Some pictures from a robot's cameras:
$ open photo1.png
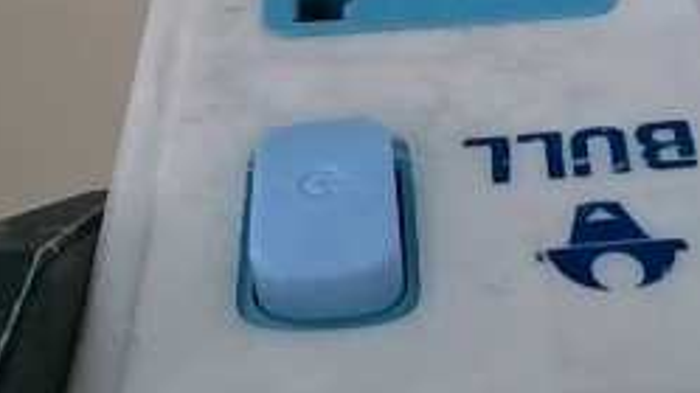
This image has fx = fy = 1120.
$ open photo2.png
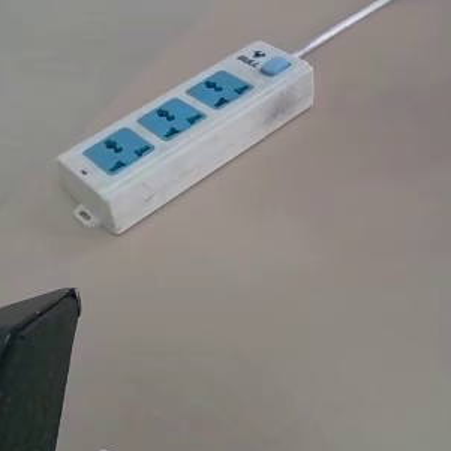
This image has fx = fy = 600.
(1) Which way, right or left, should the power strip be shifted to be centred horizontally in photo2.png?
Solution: right
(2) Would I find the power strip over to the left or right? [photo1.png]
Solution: right
